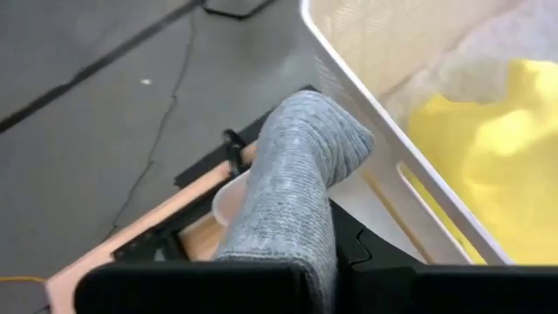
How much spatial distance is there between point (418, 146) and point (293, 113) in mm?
192

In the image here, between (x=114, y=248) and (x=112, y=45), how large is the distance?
1516mm

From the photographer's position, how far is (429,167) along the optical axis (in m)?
0.122

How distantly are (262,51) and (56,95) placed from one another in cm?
111.1

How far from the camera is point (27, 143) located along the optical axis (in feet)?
4.595

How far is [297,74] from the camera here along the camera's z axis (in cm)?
125.0

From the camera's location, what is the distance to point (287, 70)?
126.5 cm

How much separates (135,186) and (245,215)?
1330mm

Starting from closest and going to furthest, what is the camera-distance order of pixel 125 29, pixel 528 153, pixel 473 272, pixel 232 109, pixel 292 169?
pixel 473 272 → pixel 292 169 → pixel 528 153 → pixel 232 109 → pixel 125 29

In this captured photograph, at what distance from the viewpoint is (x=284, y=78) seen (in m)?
1.257

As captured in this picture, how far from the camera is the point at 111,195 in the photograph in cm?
124.7

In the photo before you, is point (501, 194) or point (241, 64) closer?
point (501, 194)

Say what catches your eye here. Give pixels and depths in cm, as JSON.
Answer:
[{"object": "grey sock", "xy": [281, 249], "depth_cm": 6.3}]

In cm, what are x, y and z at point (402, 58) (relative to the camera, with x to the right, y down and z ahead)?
(12.3, -10.3, 28.5)

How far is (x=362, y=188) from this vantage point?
0.314 m

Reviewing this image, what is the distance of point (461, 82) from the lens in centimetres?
28.7

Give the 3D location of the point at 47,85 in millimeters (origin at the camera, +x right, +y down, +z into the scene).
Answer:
(-1243, -391, 1486)

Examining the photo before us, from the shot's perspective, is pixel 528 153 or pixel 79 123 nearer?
pixel 528 153
